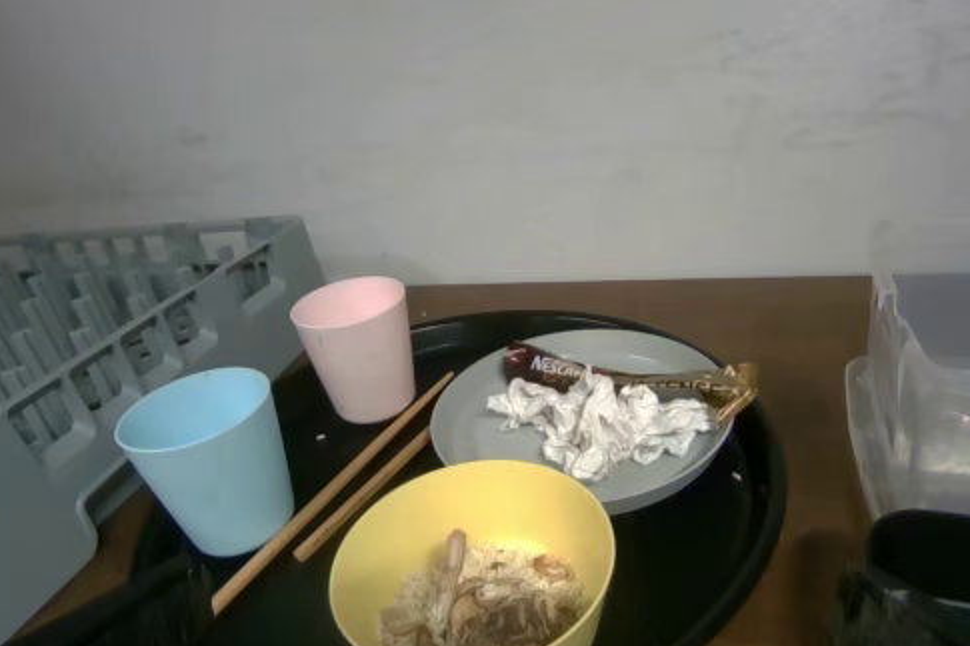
For a two-finger grasp, how wide is the pink cup @ x=377, y=339 in centimetres?
6.4

